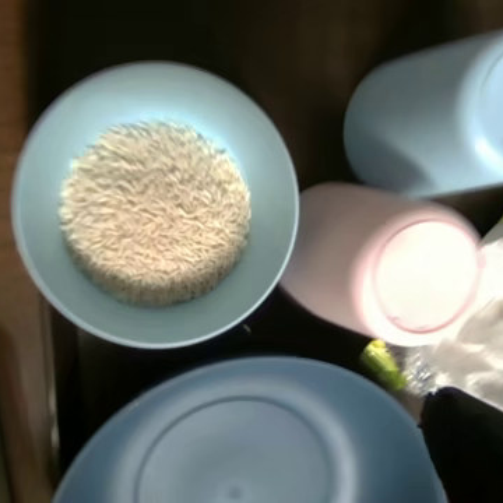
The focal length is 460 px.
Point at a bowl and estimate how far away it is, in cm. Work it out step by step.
Pixel: (140, 91)
Opposite edges: (11, 205), (298, 205)
Size in the image = 298 - 11 = 287 px
Actual size: about 11.8 cm
Depth = focal length * actual size / size in the image = 460 * 11.8 / 287 = 18.9 cm
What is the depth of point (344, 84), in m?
0.241
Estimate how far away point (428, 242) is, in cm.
16.5
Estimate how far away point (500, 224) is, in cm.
24.9
